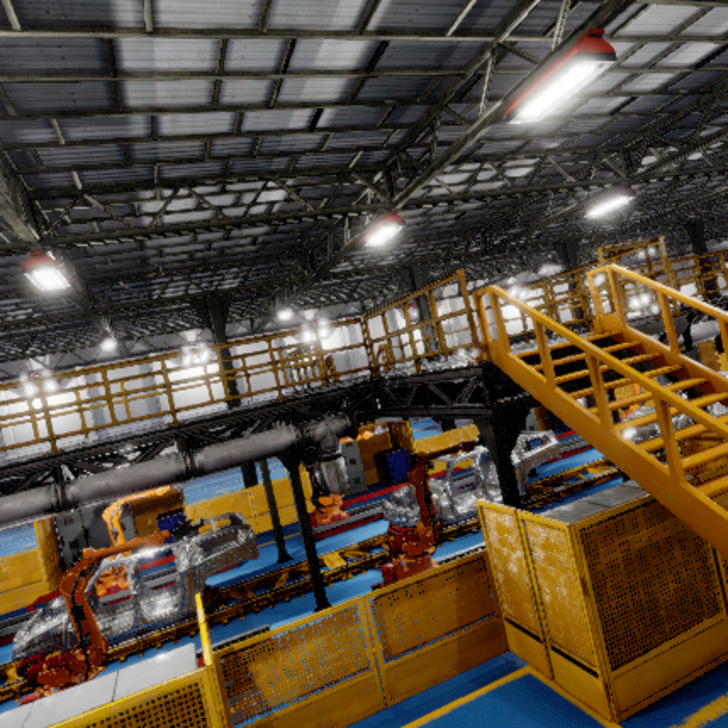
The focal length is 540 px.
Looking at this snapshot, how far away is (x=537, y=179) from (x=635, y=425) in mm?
13264

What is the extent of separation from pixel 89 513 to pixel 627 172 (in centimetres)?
1922

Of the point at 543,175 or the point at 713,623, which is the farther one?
the point at 543,175

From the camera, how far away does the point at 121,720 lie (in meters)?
4.62

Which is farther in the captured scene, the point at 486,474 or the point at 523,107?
the point at 486,474

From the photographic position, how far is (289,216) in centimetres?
1205

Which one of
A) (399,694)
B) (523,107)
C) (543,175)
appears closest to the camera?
(399,694)

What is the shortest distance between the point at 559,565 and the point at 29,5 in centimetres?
876

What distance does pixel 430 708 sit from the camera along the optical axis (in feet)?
23.2

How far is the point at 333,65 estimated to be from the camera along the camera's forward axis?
8416 mm

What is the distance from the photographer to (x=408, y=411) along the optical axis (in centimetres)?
1023

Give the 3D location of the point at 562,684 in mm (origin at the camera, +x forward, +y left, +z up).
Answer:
(6885, -2512, -4049)

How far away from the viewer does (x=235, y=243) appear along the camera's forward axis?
17.1 m

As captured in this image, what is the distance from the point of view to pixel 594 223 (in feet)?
88.0

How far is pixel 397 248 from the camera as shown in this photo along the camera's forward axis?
23389mm

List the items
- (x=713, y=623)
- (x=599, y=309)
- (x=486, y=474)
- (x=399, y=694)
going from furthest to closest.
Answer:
(x=486, y=474) → (x=599, y=309) → (x=399, y=694) → (x=713, y=623)

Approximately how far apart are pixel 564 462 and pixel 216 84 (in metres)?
15.2

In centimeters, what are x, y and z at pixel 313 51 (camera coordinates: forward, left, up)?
(795, 75, 460)

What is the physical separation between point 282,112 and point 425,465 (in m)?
6.95

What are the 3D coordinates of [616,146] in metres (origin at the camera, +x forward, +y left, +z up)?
(15.48, -7.26, 6.24)

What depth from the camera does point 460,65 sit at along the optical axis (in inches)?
364

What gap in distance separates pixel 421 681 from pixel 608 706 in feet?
7.98

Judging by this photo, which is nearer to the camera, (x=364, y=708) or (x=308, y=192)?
(x=364, y=708)
